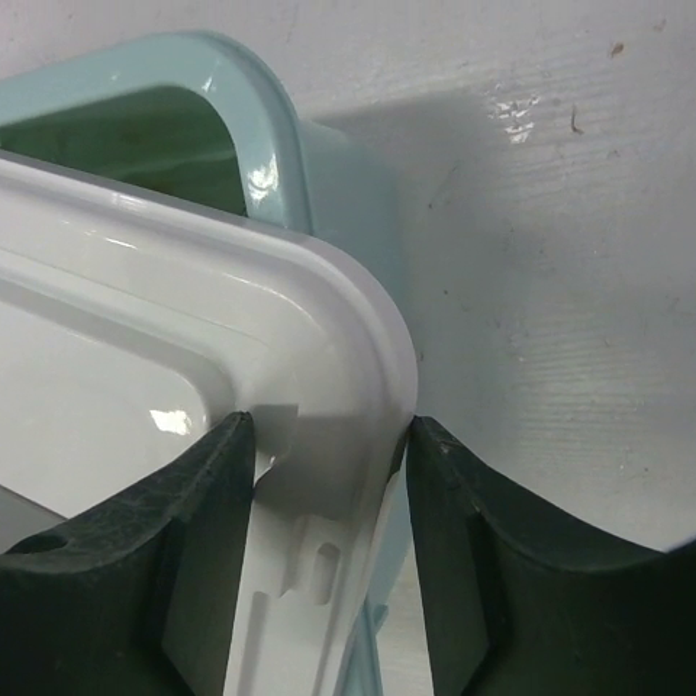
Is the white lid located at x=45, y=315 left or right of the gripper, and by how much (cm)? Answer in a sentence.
The horizontal offset in the image from the tool tip to the white lid located at x=45, y=315 is 7.2 cm to the left.

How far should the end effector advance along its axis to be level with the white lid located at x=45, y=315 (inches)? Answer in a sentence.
For the fingertips to be even with the white lid located at x=45, y=315, the arm must advance 1.1 in.

